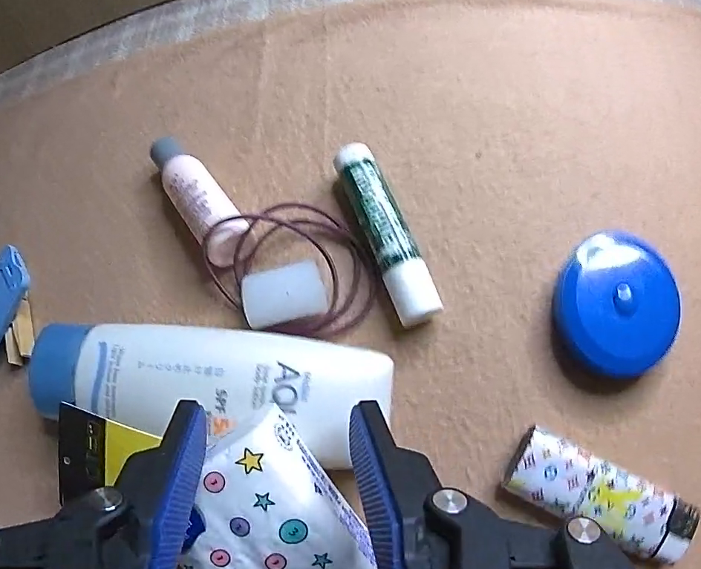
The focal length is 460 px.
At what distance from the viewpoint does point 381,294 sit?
15.9 cm

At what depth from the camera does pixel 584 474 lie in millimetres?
119

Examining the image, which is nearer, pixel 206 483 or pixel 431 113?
pixel 206 483

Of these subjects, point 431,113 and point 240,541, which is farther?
point 431,113

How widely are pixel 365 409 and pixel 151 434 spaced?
0.074 m

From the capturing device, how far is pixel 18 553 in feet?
0.169

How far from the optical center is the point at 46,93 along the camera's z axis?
0.786 ft

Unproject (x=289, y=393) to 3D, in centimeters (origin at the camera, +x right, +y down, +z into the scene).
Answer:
(-1.8, 3.2, 13.0)

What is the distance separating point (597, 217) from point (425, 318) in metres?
0.078

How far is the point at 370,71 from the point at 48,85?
0.226 m

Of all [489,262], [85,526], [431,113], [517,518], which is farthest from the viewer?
[431,113]

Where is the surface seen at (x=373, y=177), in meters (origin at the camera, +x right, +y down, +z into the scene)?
(0.009, -0.037, 0.157)

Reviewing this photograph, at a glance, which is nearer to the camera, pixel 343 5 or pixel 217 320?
pixel 217 320

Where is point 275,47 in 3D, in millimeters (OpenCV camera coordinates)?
(-34, -119, 204)

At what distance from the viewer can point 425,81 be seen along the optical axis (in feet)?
0.596

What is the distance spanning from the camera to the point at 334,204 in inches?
6.77

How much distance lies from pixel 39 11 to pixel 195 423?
0.322 m

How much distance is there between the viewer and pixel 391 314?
15.6 centimetres

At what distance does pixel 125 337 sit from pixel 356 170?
10.1 centimetres

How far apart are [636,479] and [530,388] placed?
50 millimetres

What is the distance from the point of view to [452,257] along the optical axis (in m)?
0.158

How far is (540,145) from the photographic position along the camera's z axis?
164mm

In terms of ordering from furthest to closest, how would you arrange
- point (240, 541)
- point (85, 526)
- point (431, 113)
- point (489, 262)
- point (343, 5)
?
point (343, 5) → point (431, 113) → point (489, 262) → point (240, 541) → point (85, 526)
